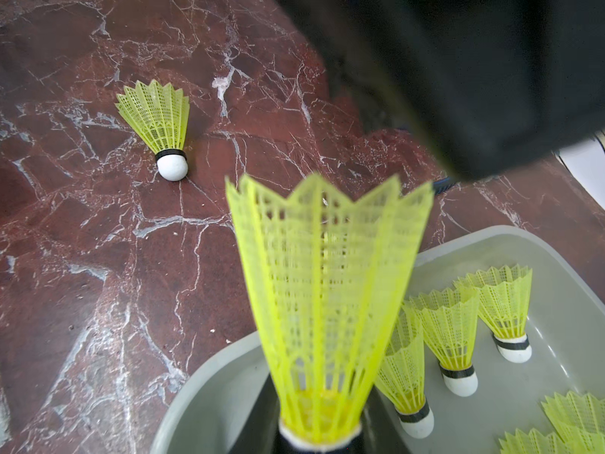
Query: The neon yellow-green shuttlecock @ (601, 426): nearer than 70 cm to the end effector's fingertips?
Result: yes
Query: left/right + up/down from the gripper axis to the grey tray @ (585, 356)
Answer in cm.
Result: right by 24.7 cm, down by 11.9 cm
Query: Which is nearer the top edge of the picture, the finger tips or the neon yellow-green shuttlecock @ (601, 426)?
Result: the finger tips
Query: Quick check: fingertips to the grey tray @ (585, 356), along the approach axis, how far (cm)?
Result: 9.8 cm
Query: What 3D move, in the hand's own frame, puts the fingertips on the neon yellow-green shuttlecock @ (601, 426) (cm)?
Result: right by 23.8 cm, down by 14.9 cm, forward by 6.0 cm
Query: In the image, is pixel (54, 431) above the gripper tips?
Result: no
